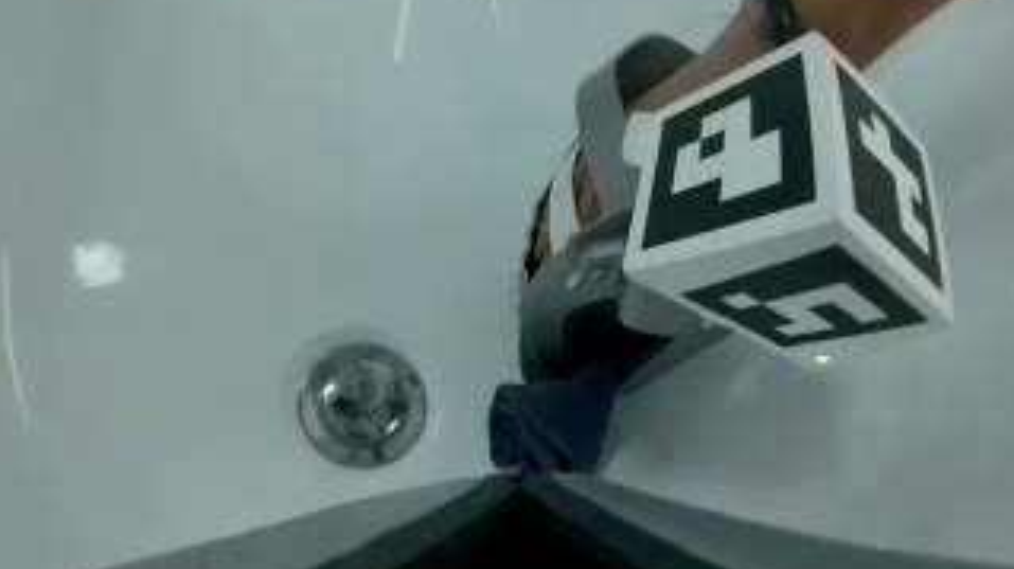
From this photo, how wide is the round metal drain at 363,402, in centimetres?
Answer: 6.7 centimetres wide.
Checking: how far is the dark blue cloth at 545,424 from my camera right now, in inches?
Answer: About 8.6 inches from the camera.
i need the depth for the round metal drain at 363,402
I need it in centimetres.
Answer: Depth: 24.7 centimetres.
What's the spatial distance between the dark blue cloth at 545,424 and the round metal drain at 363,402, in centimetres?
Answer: My estimate is 10.1 centimetres.
